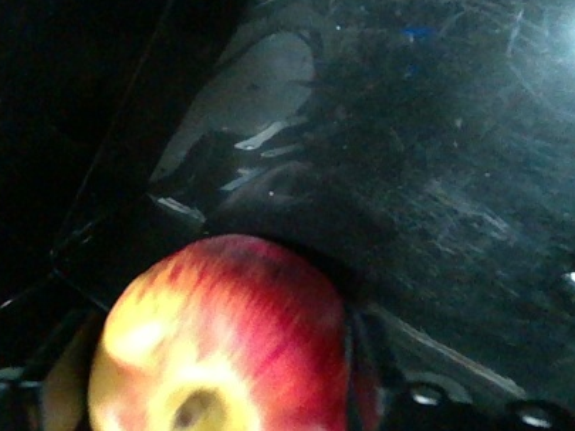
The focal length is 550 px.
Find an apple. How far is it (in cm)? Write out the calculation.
Pixel: (220, 369)
Edge pixels: (94, 359), (345, 359)
Apparent size = 345 − 94 = 251 px
Real size ≈ 6.4 cm
Distance from the camera = focal length × real size ÷ apparent size = 550 × 6.4 ÷ 251 = 14.0 cm
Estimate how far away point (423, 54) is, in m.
0.157
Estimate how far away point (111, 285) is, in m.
0.207
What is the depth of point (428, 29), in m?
0.155
